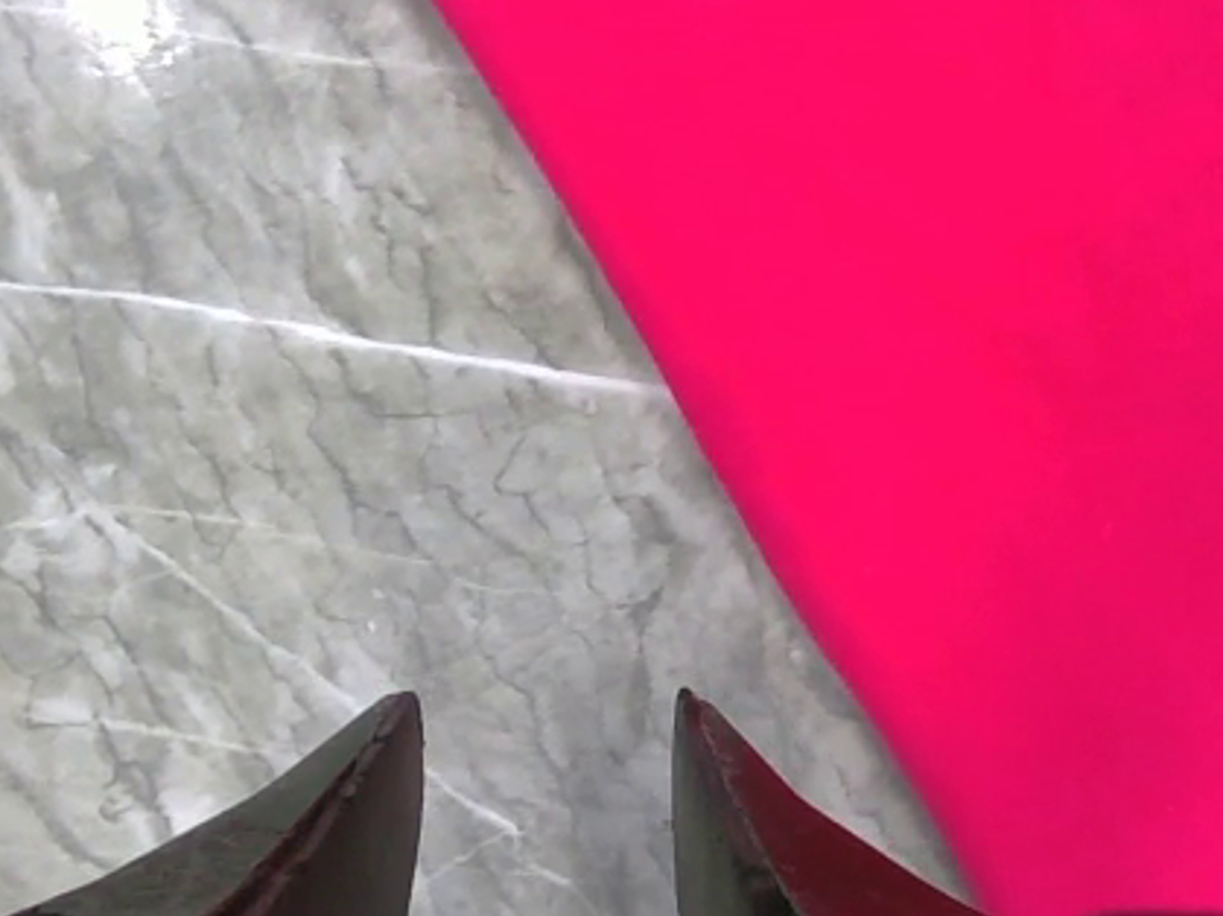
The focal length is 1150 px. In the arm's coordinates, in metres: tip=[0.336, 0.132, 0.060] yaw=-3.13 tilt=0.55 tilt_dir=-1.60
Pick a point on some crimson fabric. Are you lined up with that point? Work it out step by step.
Crimson fabric: at (1043, 231)
Where the gripper would land: (547, 598)
Error right in the image ~ 0.077 m
Error up in the image ~ 0.059 m
Image right, in the arm's axes = (cos(yaw), sin(yaw)) = (cos(-3.13), sin(-3.13)) = (-1.000, -0.012)
Image up, in the arm's axes = (-sin(yaw), cos(yaw)) = (0.012, -1.000)
Move = error right * image right + error up * image up = 0.077 * (-1.000, -0.012) + 0.059 * (0.012, -1.000) = (-0.076, -0.060) m
Goal = tip + move = (0.336, 0.132) + (-0.076, -0.060) = (0.260, 0.072) m
Length of the move = sqrt((-0.076)**2 + (-0.060)**2) = 0.097 m
Lined up (within 0.02 m)? 0.097 >= 0.02, so no
